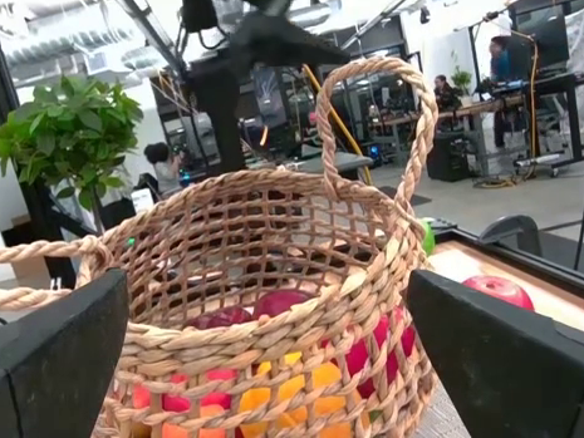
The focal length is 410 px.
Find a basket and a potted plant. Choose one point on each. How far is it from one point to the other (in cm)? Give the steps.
Basket: at (260, 231), depth ≈ 48.0 cm
Potted plant: at (65, 137), depth ≈ 58.2 cm
Difference across the image ≈ 30.5 cm
Depth difference = 58.2 - 48.0 = 10.2 cm
Straight-line distance = √(difference across the image² + depth difference²) = √(30.5² + 10.2²) = 32.2 cm
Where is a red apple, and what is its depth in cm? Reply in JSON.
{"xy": [500, 285], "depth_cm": 40.3}
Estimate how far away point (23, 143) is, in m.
0.599
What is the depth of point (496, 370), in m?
0.077
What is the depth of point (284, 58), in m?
0.386
